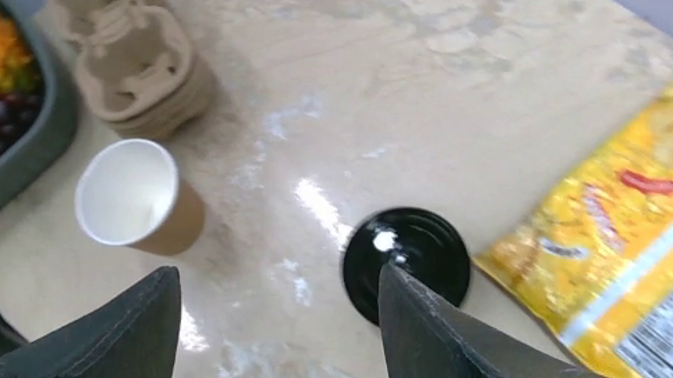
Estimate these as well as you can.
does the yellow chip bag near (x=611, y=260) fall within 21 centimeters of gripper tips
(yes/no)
No.
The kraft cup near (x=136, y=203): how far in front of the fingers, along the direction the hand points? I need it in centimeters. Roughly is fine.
Around 23 centimeters forward.
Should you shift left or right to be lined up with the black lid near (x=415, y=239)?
The black lid near (x=415, y=239)? right.
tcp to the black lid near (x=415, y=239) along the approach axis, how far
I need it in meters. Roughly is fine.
About 0.15 meters, forward only.
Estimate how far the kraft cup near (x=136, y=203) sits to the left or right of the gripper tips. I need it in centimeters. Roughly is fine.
13 centimeters to the left, roughly.
